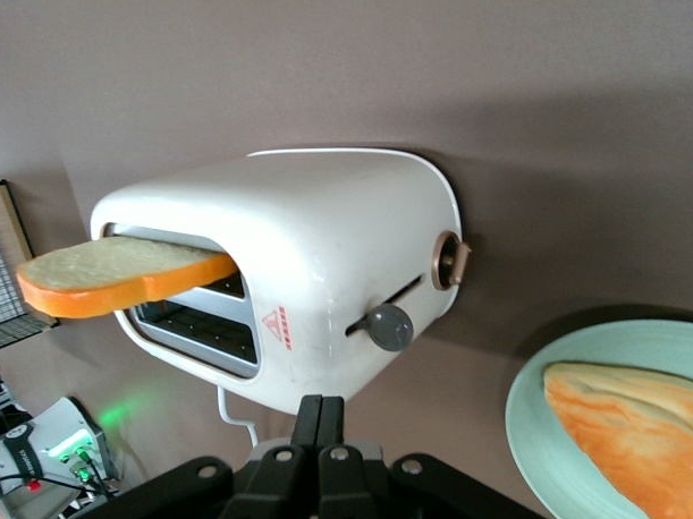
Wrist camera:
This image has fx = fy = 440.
Distance from camera to the spot at pixel (437,198): does it exceed 0.1 meters?

Yes

What is the depth value of the spot at pixel (255,442)? (Unit: meters) Number only.

0.549

Find the distance between the spot at pixel (577,150) and the camera. (Unit: meters) Number only.

0.258

depth check: the spot at pixel (120,156) beyond the spot at pixel (660,239)?

Yes

